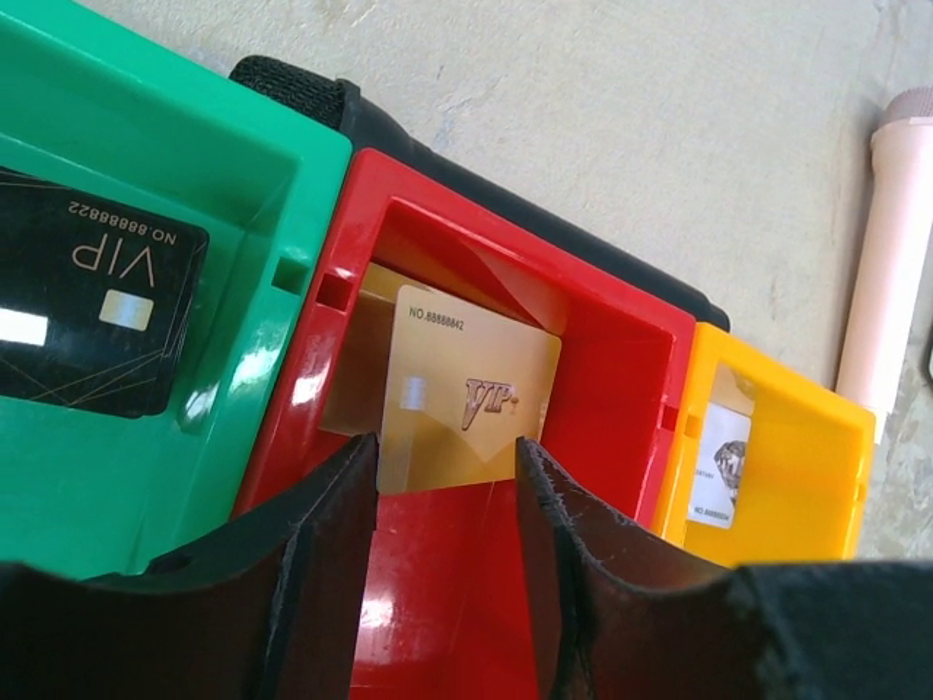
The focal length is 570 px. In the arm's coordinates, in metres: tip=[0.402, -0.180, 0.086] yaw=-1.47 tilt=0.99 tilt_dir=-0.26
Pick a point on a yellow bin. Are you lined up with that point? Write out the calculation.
Yellow bin: pixel (811, 438)
Spot straight below the gripper: (424, 444)
Gap right in the image: about 0.186 m
Gap up in the image: about -0.006 m
Image right, in the arm's axes = (cos(yaw), sin(yaw)) = (cos(-1.47), sin(-1.47)) = (0.101, -0.995)
Image up, in the arm's axes = (-sin(yaw), cos(yaw)) = (0.995, 0.101)
Move = gap right * image right + gap up * image up = 0.186 * (0.101, -0.995) + (-0.006) * (0.995, 0.101) = (0.013, -0.186) m
Target = tip + move = (0.402, -0.180) + (0.013, -0.186) = (0.415, -0.366) m
Distance to move = sqrt(0.013^2 + (-0.186)^2) = 0.186 m
Lined up (within 0.02 m)? 0.186 >= 0.02, so no
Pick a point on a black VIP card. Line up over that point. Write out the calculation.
Black VIP card: pixel (98, 273)
Spot straight below the gripper: (424, 444)
Gap right in the image: about -0.081 m
Gap up in the image: about 0.045 m
Image right, in the arm's axes = (cos(yaw), sin(yaw)) = (cos(-1.47), sin(-1.47)) = (0.101, -0.995)
Image up, in the arm's axes = (-sin(yaw), cos(yaw)) = (0.995, 0.101)
Move = gap right * image right + gap up * image up = -0.081 * (0.101, -0.995) + 0.045 * (0.995, 0.101) = (0.037, 0.085) m
Target = tip + move = (0.402, -0.180) + (0.037, 0.085) = (0.439, -0.095) m
Distance to move = sqrt(0.037^2 + 0.085^2) = 0.093 m
Lined up before moving (within 0.02 m)? 0.093 >= 0.02, so no
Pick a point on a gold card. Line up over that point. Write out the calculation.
Gold card: pixel (471, 371)
Spot straight below the gripper: (424, 444)
Gap right in the image: about 0.018 m
Gap up in the image: about 0.021 m
Image right, in the arm's axes = (cos(yaw), sin(yaw)) = (cos(-1.47), sin(-1.47)) = (0.101, -0.995)
Image up, in the arm's axes = (-sin(yaw), cos(yaw)) = (0.995, 0.101)
Move = gap right * image right + gap up * image up = 0.018 * (0.101, -0.995) + 0.021 * (0.995, 0.101) = (0.023, -0.016) m
Target = tip + move = (0.402, -0.180) + (0.023, -0.016) = (0.425, -0.196) m
Distance to move = sqrt(0.023^2 + (-0.016)^2) = 0.028 m
Lined up before moving (within 0.02 m)? 0.028 >= 0.02, so no
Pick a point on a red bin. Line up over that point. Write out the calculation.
Red bin: pixel (445, 633)
Spot straight below the gripper: (424, 444)
Gap right in the image: about 0.034 m
Gap up in the image: about -0.080 m
Image right, in the arm's axes = (cos(yaw), sin(yaw)) = (cos(-1.47), sin(-1.47)) = (0.101, -0.995)
Image up, in the arm's axes = (-sin(yaw), cos(yaw)) = (0.995, 0.101)
Move = gap right * image right + gap up * image up = 0.034 * (0.101, -0.995) + (-0.080) * (0.995, 0.101) = (-0.076, -0.042) m
Target = tip + move = (0.402, -0.180) + (-0.076, -0.042) = (0.326, -0.222) m
Distance to move = sqrt((-0.076)^2 + (-0.042)^2) = 0.087 m
Lined up before moving (within 0.02 m)? 0.087 >= 0.02, so no
